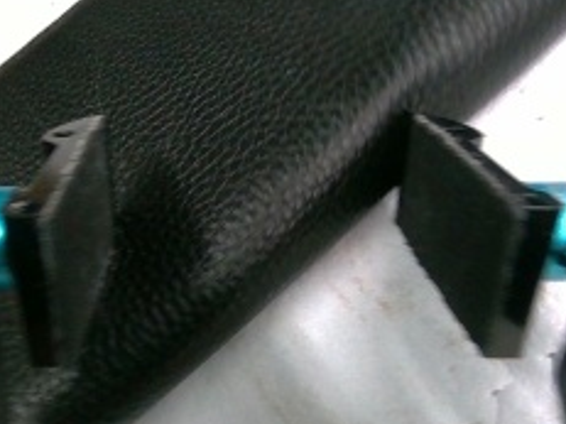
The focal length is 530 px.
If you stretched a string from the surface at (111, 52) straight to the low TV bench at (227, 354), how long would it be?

The camera can't see the low TV bench from here.

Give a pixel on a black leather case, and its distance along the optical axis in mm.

(285, 50), 102 mm

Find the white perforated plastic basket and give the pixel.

There isn't a white perforated plastic basket in this view.

